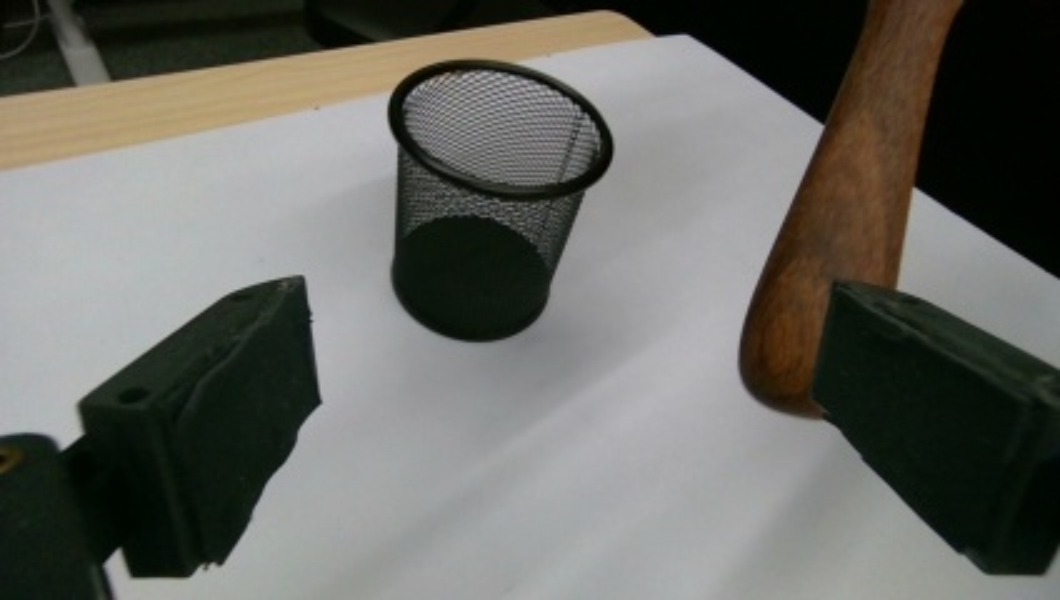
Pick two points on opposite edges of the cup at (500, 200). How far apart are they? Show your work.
Physical span: about 12.5 cm
Edges: (500, 63), (500, 336)
Apparent span = 336 - 63 = 273 px
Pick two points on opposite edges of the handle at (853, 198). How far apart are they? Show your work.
Physical span: about 2.3 cm
Edges: (804, 179), (906, 220)
Apparent span = sqrt((906 - 804)^2 + (220 - 179)^2) = 110 px
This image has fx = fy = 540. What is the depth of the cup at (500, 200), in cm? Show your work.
Distance = focal length * physical span / apparent span = 540 * 12.5 / 273 = 24.7 cm
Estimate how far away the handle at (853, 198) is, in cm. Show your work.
Distance = focal length * physical span / apparent span = 540 * 2.3 / 110 = 11.3 cm
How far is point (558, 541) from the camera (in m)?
0.215
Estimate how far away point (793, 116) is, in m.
0.494
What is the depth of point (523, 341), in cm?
27.2
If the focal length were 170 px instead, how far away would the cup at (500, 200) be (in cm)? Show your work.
Distance = focal length * physical span / apparent span = 170 * 12.5 / 273 = 7.8 cm
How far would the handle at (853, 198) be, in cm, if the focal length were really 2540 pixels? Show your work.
Distance = focal length * physical span / apparent span = 2540 * 2.3 / 110 = 53.1 cm
